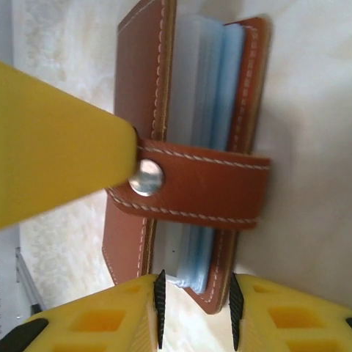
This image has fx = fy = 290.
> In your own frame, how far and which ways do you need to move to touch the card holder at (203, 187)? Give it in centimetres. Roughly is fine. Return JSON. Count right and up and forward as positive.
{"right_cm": 0, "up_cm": 4, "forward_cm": 0}
